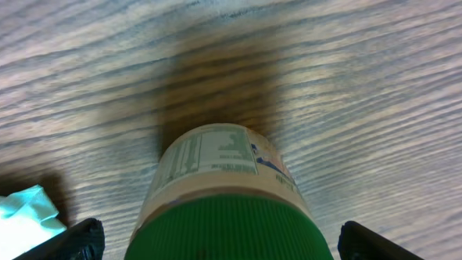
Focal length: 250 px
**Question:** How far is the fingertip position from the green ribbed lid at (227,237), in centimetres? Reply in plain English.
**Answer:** Distance from the claw tips to the green ribbed lid at (227,237) is estimated at 3.4 cm.

